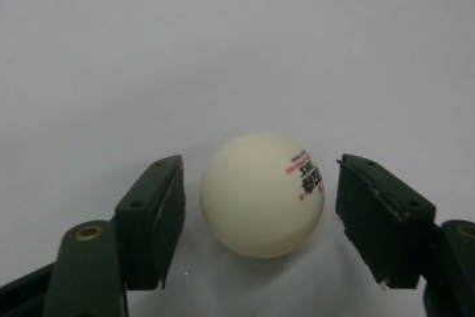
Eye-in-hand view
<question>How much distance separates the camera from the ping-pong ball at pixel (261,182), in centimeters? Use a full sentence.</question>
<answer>From where the picture was taken, the ping-pong ball at pixel (261,182) is about 7.8 centimeters away.</answer>
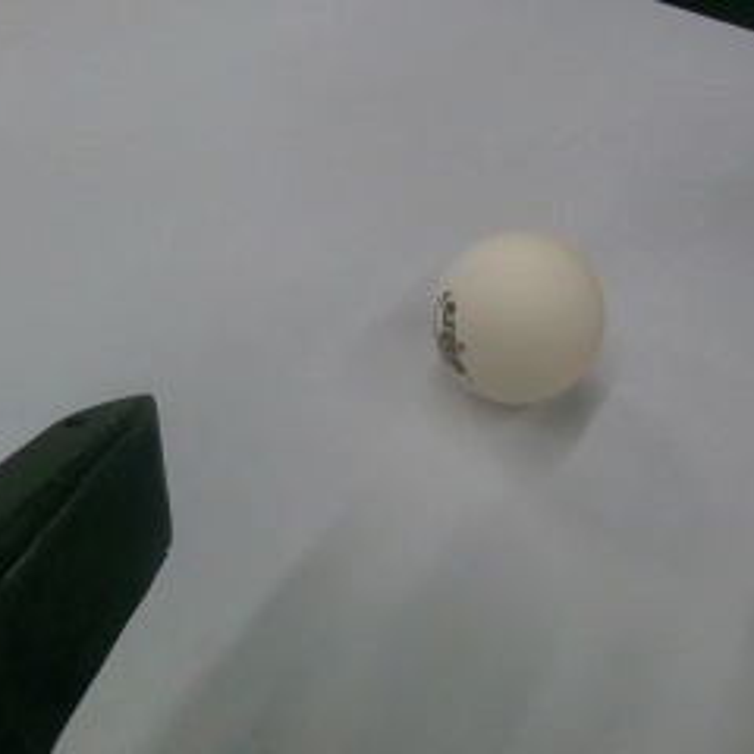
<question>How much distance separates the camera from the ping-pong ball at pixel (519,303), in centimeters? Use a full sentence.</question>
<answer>From where the picture was taken, the ping-pong ball at pixel (519,303) is about 14.4 centimeters away.</answer>
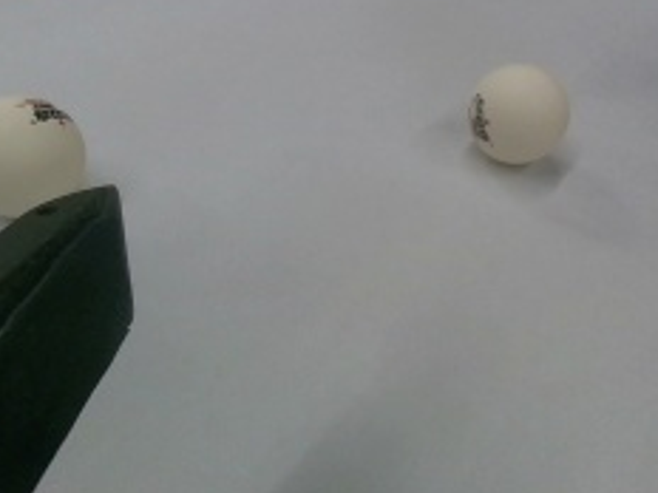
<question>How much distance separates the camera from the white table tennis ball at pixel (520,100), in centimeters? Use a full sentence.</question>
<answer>From where the picture was taken, the white table tennis ball at pixel (520,100) is about 23.1 centimeters away.</answer>
